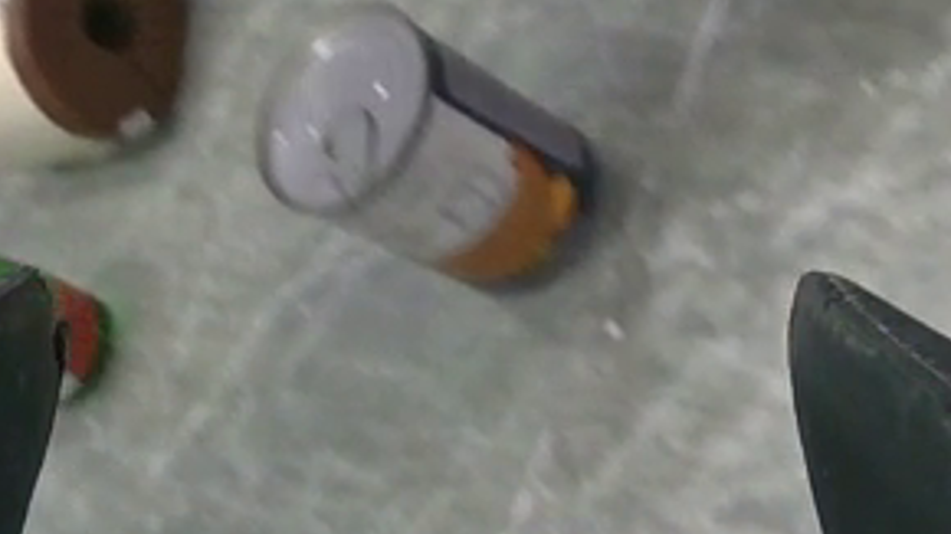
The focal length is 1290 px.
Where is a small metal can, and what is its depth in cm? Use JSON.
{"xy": [391, 142], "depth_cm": 40.7}
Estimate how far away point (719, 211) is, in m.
0.449
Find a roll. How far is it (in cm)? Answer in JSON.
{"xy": [34, 50], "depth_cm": 61.2}
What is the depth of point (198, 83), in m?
0.670
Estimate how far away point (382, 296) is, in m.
0.535
